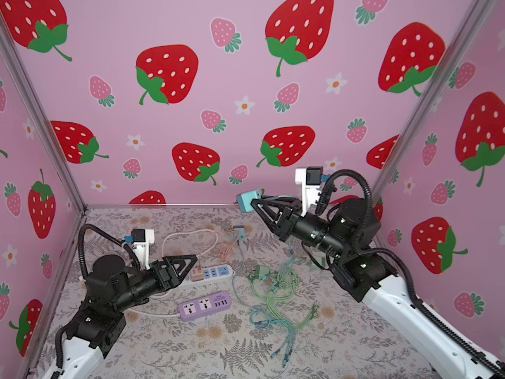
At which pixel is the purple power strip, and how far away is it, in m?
(199, 308), 0.926 m
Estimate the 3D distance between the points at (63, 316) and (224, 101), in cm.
84.3
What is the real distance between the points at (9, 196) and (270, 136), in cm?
82.7
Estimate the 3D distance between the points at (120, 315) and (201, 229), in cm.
64.4
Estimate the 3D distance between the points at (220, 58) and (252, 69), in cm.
10.1
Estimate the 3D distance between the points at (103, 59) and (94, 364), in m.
0.796
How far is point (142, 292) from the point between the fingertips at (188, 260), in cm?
13.6
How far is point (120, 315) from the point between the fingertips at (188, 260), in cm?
20.4
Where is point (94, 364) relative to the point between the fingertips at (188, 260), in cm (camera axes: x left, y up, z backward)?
14.9, -16.2, 18.6
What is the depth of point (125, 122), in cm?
99.9
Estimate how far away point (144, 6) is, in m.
0.760
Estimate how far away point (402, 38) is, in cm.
81.5
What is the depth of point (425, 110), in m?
0.930
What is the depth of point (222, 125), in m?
1.017
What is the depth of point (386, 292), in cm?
49.3
